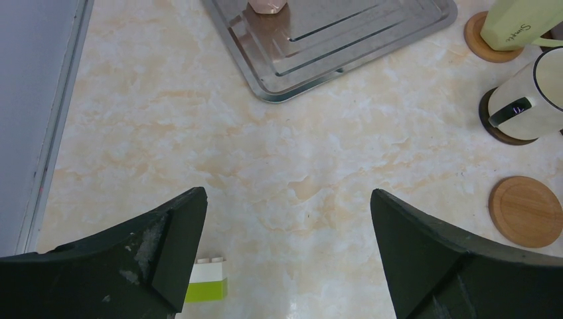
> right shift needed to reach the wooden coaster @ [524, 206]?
Yes
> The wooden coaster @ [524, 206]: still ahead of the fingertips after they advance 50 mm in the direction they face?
Yes
